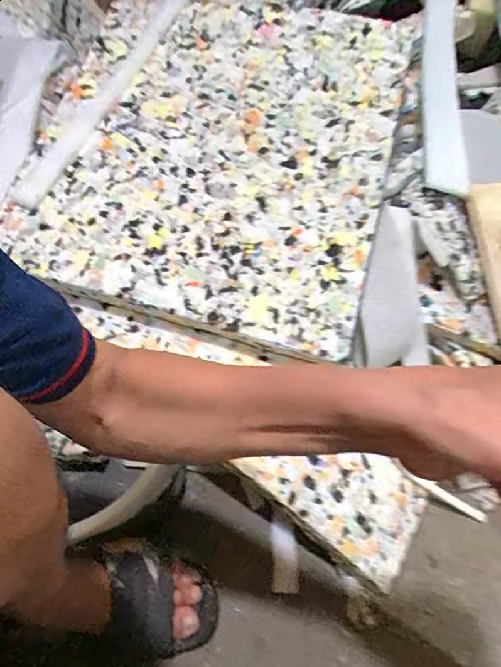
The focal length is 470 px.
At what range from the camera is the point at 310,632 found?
0.55 m

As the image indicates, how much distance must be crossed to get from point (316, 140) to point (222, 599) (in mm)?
602

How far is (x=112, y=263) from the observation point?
0.57m

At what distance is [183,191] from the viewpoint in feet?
2.00

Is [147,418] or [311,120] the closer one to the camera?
[147,418]

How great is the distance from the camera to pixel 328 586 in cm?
57.5

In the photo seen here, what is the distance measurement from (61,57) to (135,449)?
856 millimetres

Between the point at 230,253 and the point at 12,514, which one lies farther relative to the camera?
the point at 230,253

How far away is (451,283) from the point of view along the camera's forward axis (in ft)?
2.09

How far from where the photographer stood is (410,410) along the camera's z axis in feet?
0.73

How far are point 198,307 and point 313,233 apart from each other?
180 mm

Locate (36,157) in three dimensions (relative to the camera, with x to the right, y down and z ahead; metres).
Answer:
(-0.293, -0.241, 0.630)

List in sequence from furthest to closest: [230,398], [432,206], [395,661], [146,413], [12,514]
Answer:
[432,206] → [395,661] → [146,413] → [230,398] → [12,514]

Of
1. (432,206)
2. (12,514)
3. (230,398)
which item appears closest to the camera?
(12,514)

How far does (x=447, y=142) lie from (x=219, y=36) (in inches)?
17.66

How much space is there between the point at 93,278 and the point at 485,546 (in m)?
0.60

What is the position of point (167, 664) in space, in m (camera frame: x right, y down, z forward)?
(-0.094, 0.373, 0.527)

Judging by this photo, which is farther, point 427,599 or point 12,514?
point 427,599

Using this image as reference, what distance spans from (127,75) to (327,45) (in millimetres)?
299

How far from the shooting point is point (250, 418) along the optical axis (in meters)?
0.29

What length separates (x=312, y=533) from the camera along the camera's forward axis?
54.9 centimetres

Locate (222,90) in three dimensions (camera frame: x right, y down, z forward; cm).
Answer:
(-3.9, -34.2, 65.0)

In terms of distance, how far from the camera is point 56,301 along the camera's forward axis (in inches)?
11.97
